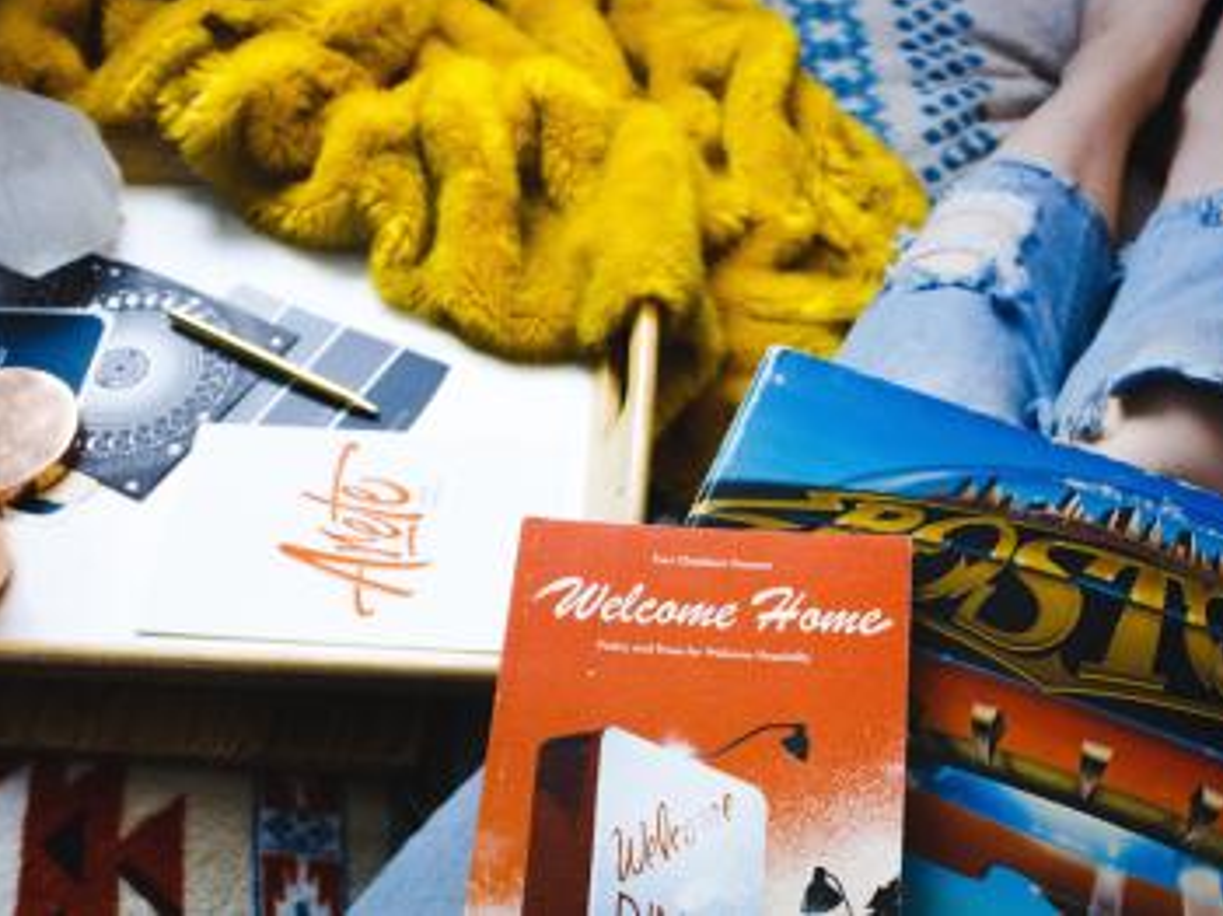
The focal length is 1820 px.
Operator: How far does the small booklet located at (x=347, y=536) lie from the point of view of this shot?
Robot: About 740 millimeters
Operator: The spot at (x=1022, y=711) — depth?
Robot: About 635 millimeters
Operator: What's the difference between how far the spot at (x=1200, y=463) is and how far the spot at (x=704, y=564) is from the camera?
Robot: About 101 millimeters
Operator: how about the spot at (x=452, y=89), is it farther than 400 millimeters from the camera
Return a boolean.
Robot: True
Operator: Distance, the spot at (x=1022, y=711) to the small booklet located at (x=347, y=536)?
Robot: About 275 millimeters
